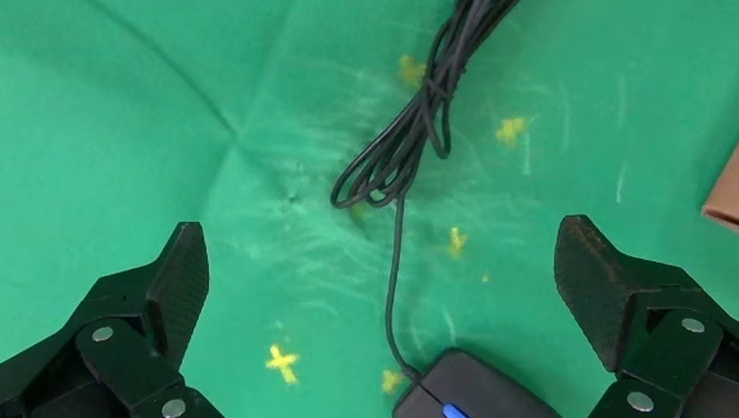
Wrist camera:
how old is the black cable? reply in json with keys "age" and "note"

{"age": null, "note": "can't tell the cable's age from a photo"}

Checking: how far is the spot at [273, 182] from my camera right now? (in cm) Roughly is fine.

Around 24 centimeters

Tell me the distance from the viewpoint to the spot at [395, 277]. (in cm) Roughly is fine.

Around 26 centimeters

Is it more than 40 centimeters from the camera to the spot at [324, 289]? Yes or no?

No

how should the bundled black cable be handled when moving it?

lift it gently by the bundle and avoid yanking or sharply bending the cord.

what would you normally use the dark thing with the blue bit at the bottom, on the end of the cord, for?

moving a computer's cursor and clicking

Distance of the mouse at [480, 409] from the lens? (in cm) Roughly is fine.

Around 29 centimeters

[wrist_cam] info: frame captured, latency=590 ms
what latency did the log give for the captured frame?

the log gave a latency of 590 ms.

